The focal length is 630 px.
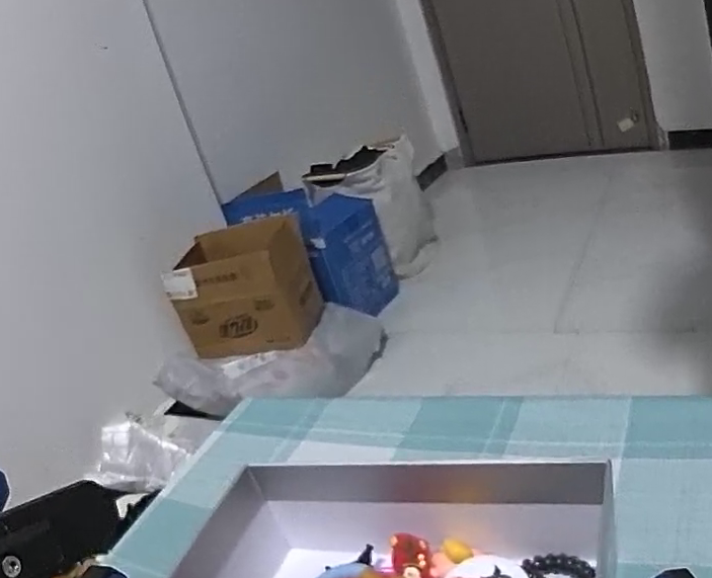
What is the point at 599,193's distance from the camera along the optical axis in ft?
6.31

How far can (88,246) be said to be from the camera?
1.17 meters

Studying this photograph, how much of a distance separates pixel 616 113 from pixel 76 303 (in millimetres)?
2039

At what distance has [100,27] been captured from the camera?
1.19m

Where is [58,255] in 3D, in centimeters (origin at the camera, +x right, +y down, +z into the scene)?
(-57.0, -8.1, 110.5)

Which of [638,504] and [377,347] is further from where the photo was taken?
[377,347]

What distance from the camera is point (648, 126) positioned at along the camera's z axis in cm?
220.3

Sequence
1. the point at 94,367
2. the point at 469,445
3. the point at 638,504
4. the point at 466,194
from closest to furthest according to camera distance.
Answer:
1. the point at 638,504
2. the point at 469,445
3. the point at 94,367
4. the point at 466,194

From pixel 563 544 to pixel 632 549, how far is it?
3.7 centimetres

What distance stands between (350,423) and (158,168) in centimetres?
106.9

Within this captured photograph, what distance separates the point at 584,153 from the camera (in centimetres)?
239.4

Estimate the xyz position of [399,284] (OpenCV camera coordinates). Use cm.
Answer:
(11.6, -1.1, 166.8)

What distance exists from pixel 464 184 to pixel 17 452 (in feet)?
6.15

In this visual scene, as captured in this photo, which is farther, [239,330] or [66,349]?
[239,330]

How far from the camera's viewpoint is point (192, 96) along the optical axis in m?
1.43

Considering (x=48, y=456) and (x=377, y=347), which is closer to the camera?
(x=48, y=456)

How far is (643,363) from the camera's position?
1.06 metres

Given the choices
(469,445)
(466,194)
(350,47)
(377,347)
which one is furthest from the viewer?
(466,194)

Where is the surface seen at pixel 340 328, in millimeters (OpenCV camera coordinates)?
(-32, 83, 1323)

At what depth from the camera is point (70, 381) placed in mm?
1106

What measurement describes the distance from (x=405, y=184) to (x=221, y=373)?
2.494ft

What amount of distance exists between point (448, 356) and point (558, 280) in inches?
14.86

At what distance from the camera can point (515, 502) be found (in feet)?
0.83
